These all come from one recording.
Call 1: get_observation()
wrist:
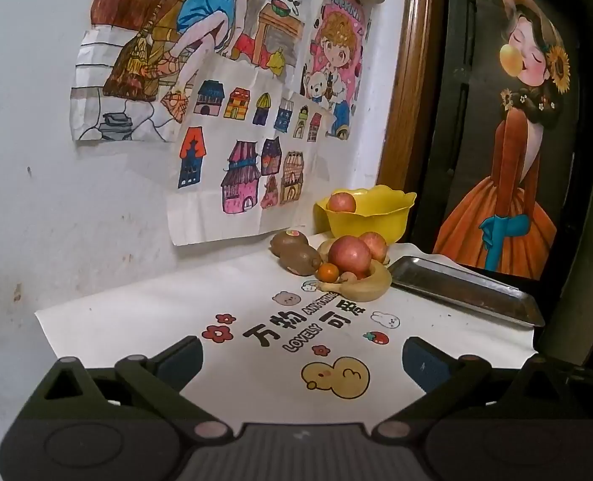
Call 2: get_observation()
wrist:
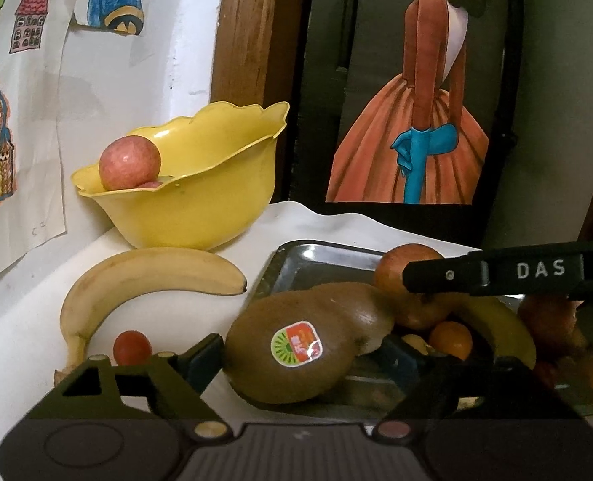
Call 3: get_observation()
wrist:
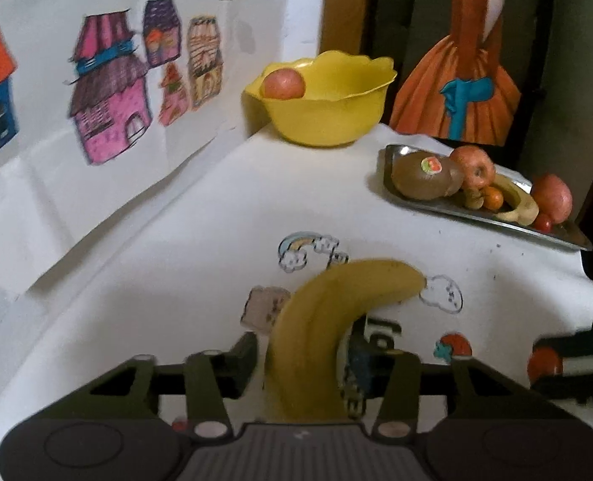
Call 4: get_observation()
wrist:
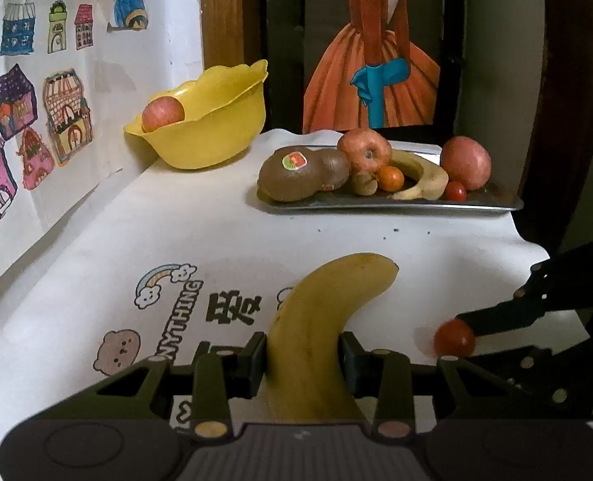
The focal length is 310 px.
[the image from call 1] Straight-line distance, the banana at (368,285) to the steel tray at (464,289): 0.246 m.
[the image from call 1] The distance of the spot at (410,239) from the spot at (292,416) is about 0.906 m.
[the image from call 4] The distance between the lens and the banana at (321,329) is 0.141 m.
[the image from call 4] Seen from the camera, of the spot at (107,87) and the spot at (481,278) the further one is the spot at (107,87).
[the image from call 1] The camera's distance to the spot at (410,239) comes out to 1.017 m.
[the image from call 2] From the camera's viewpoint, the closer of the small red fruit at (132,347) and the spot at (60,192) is the small red fruit at (132,347).
